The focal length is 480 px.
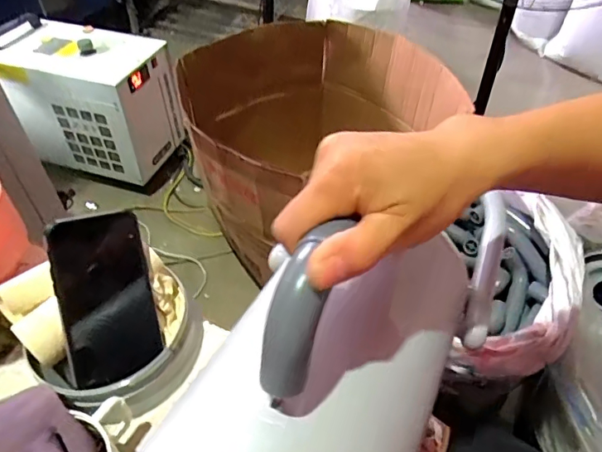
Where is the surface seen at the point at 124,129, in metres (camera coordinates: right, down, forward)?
(-0.551, -0.303, 1.522)

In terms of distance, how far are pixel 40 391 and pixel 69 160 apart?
1.425m

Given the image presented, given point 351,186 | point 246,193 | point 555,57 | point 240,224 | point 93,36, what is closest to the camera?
point 351,186

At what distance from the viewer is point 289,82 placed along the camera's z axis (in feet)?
5.026

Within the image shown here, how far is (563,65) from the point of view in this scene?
234.1 centimetres

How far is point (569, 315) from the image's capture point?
632mm

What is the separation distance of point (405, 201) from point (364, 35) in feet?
3.943

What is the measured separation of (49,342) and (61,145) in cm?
137.3

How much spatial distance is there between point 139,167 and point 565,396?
4.626 ft

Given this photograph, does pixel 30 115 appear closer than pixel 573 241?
No

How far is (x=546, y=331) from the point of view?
24.16 inches

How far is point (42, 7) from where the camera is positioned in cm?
208.1

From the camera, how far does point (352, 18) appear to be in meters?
1.740

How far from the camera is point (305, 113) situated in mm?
1657

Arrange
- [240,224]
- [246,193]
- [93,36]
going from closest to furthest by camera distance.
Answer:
[246,193] < [240,224] < [93,36]

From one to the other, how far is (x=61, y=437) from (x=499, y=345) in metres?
0.475

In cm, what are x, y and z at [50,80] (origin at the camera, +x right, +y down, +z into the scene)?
(-74.8, -43.9, 145.8)

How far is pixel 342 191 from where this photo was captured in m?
0.240

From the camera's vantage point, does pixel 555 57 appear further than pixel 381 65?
Yes

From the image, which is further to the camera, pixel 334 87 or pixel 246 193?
pixel 334 87

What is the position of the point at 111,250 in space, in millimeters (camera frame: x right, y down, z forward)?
(-299, 38, 781)

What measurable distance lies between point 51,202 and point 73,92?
0.397m

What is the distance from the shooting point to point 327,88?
1535mm
